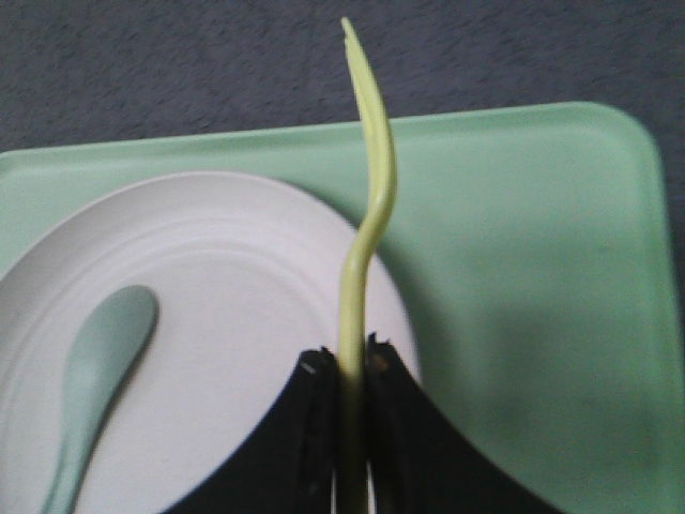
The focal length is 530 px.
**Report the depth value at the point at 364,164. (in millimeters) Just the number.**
270

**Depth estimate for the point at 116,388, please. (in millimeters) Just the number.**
254

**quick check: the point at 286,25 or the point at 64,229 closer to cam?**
point at 64,229

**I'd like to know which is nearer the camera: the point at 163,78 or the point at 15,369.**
point at 15,369

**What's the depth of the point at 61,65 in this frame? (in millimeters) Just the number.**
353

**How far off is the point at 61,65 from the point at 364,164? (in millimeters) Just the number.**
227

